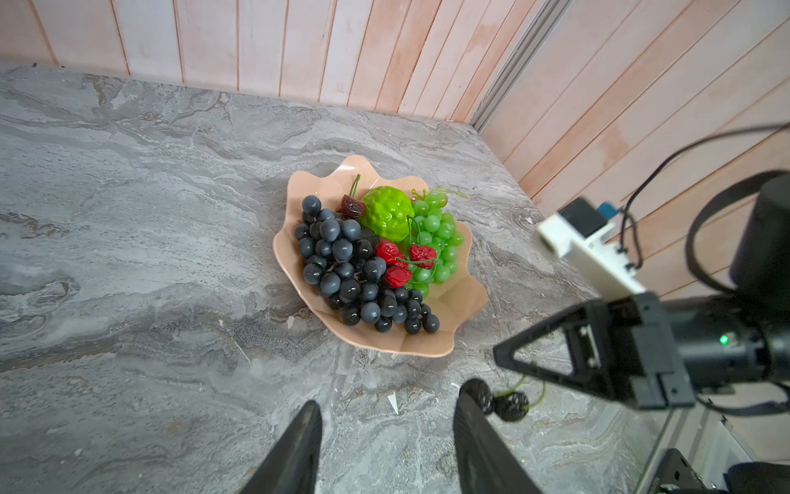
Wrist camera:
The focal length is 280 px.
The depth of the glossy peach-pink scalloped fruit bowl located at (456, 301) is 334 millimeters.
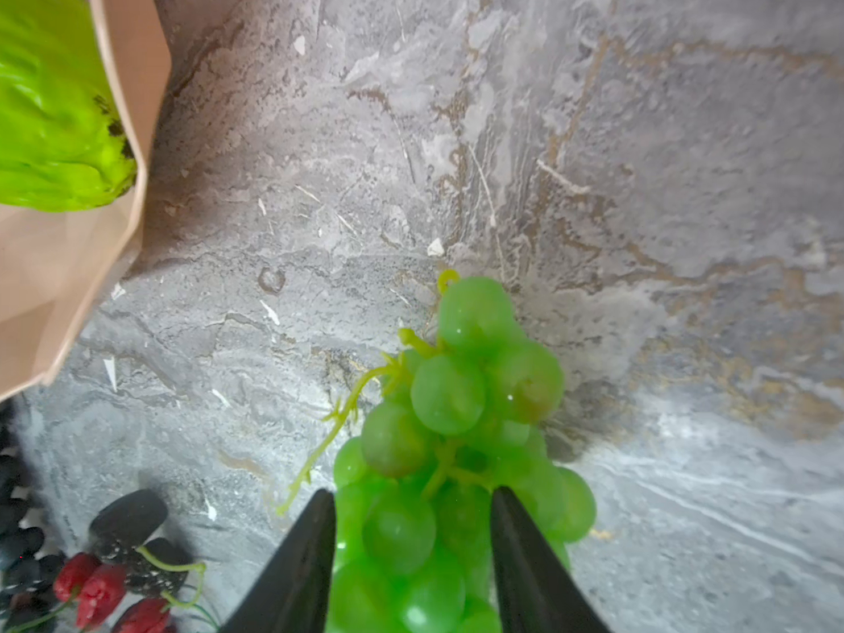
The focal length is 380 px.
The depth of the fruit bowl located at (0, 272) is 185 millimeters.
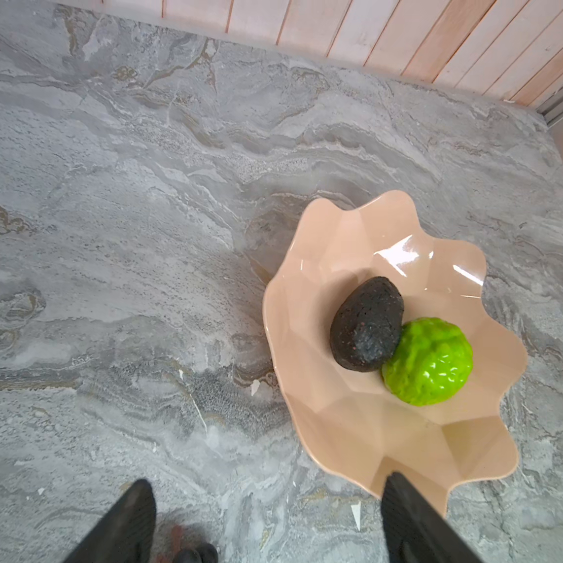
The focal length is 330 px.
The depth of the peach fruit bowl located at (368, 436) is 280 millimeters.
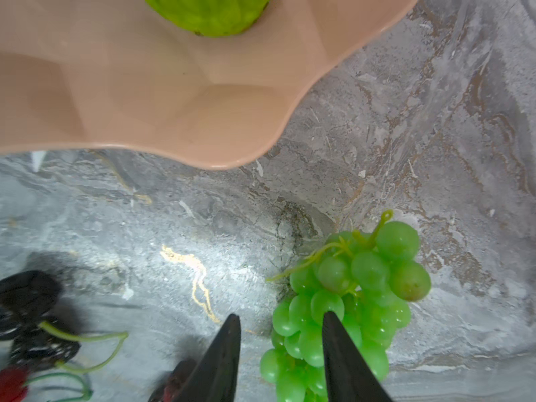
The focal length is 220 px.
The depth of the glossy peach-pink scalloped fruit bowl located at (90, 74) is 102 millimeters.
